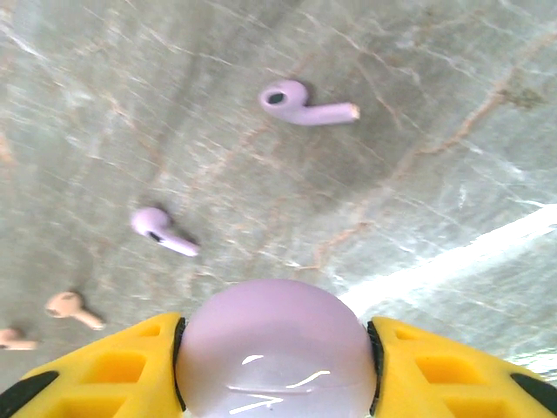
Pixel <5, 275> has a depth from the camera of 23.0 centimeters.
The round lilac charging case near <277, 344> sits 7.0 centimeters from the camera.
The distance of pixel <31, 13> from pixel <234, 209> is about 11.9 centimeters.
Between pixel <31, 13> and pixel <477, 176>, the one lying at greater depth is pixel <31, 13>.
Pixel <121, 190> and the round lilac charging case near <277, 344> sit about 12.9 centimeters from each other.
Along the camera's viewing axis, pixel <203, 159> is 14.5 centimeters out.
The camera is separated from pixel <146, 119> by 14.6 centimeters.
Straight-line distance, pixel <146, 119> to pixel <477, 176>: 13.1 centimeters.
